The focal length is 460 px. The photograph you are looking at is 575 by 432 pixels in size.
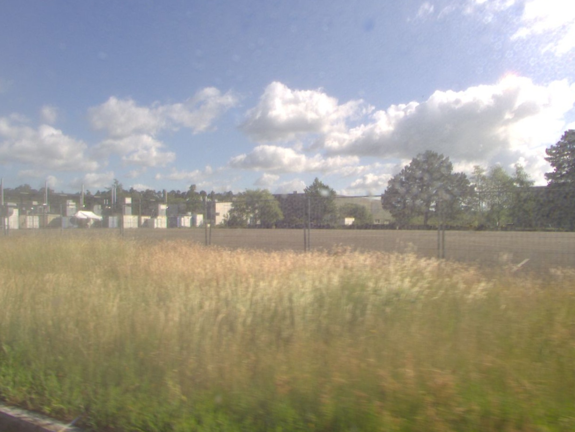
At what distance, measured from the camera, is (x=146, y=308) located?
18.1 feet

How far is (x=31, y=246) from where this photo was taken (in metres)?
11.8

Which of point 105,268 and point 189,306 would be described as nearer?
point 189,306

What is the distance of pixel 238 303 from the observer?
5.94 meters

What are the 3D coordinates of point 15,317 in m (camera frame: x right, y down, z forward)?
(-3.34, 1.20, 5.59)

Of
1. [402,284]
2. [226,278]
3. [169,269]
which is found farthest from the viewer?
[169,269]

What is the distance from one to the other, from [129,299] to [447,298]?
4.56 m

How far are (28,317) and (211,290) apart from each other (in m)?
2.46

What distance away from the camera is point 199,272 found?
877 cm

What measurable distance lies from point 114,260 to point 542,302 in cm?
730

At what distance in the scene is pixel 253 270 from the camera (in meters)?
7.57

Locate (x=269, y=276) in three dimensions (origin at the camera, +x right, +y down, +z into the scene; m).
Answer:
(-0.29, 0.91, 7.25)

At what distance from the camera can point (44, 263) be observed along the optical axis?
9841 millimetres

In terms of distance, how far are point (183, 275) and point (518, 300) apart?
5.25 m

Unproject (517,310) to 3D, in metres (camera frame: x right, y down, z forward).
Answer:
(2.70, 1.07, 5.38)

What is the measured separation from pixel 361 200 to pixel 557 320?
21.3ft

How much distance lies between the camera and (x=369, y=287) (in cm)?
590

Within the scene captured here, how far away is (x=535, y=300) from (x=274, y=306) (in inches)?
124

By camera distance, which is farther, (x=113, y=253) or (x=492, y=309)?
(x=113, y=253)

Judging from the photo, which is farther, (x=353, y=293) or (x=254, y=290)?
(x=254, y=290)

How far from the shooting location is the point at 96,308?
5.76 meters

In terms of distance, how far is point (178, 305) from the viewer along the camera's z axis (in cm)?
534

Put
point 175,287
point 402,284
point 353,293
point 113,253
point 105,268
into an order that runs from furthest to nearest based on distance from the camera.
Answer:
point 113,253 > point 105,268 > point 175,287 > point 402,284 > point 353,293
